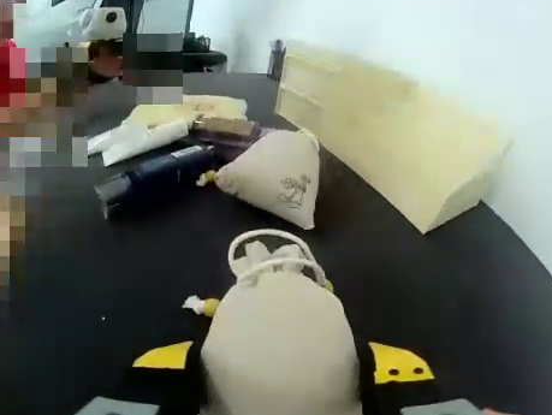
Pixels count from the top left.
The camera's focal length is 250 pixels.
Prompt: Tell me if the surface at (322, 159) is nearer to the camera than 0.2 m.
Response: No.

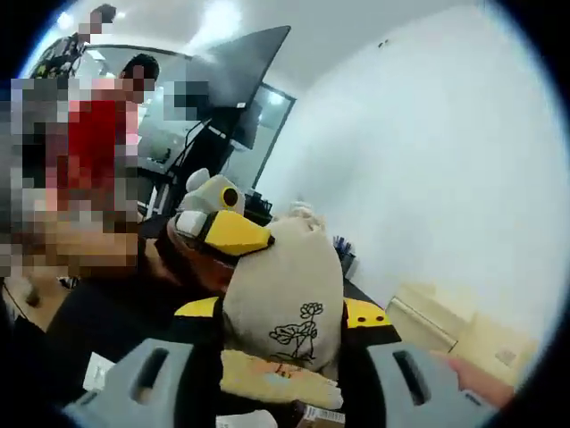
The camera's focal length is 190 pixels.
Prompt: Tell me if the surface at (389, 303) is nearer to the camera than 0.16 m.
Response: No.

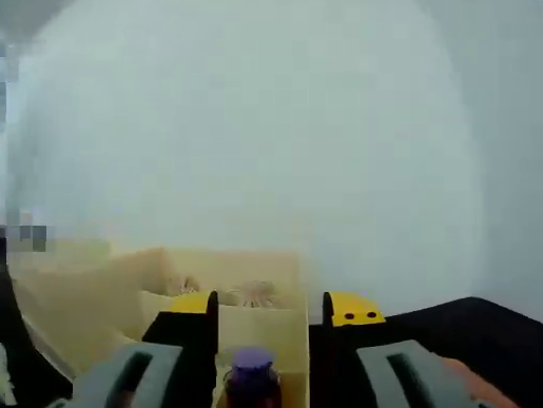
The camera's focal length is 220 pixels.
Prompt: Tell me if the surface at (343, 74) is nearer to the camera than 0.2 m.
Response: No.

